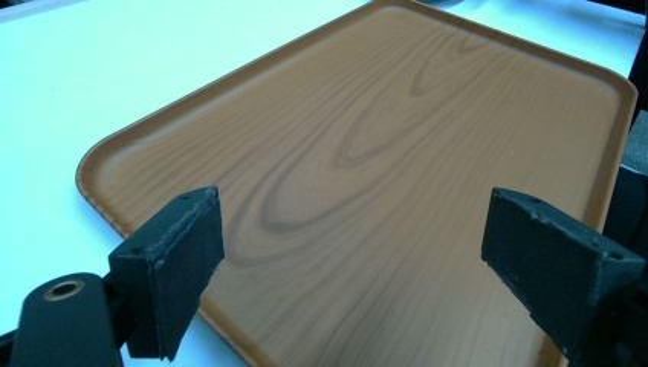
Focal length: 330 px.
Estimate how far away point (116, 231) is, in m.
0.174
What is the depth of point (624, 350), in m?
0.064
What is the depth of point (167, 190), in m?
0.203
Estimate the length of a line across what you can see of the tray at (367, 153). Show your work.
True size: about 33.3 cm
Edge pixels: (78, 183), (612, 183)
Size in pixels = 612 - 78 = 534 px
